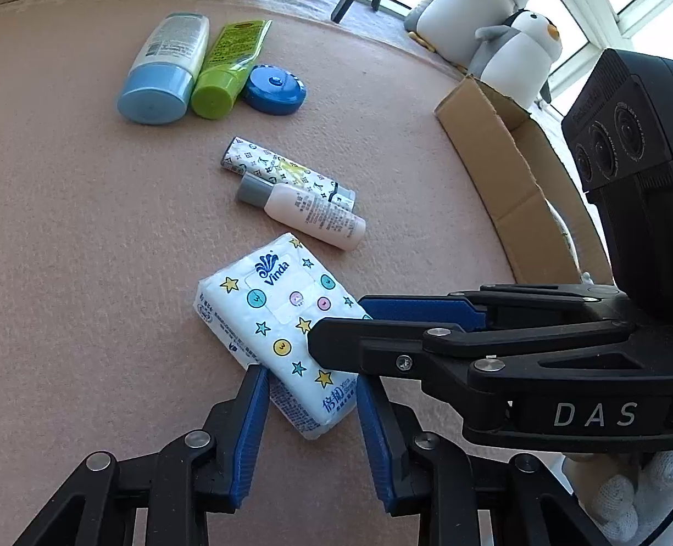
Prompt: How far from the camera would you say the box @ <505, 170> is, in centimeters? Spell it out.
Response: Twenty-nine centimetres

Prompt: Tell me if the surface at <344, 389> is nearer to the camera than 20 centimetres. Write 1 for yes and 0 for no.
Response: 1

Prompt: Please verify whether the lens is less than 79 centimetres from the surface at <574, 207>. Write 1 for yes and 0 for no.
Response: 1

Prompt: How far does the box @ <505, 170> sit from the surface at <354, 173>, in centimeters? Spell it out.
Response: Sixteen centimetres

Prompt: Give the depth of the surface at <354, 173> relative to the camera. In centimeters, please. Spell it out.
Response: Twenty-four centimetres

